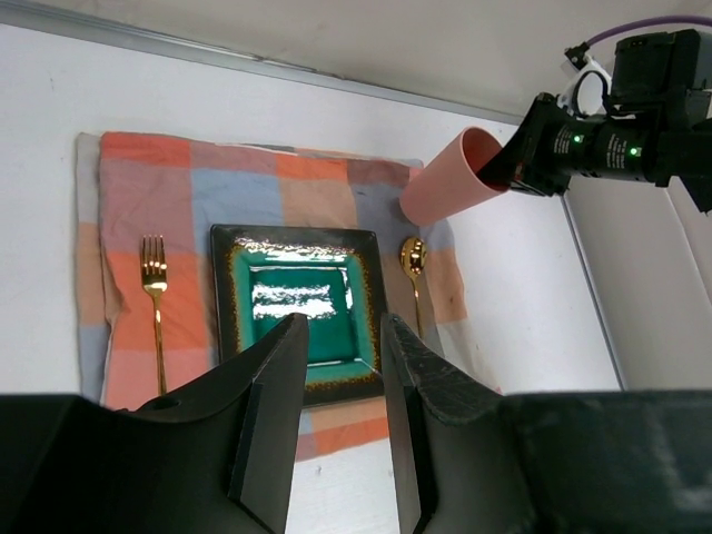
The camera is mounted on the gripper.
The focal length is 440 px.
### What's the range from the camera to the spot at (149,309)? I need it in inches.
16.9 inches.

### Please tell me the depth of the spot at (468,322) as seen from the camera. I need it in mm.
616 millimetres.

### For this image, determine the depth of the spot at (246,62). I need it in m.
0.593 metres.

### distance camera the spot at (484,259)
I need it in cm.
67.9 centimetres.

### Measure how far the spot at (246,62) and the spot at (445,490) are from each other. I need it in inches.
25.3 inches.

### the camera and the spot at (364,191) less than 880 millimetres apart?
Yes.

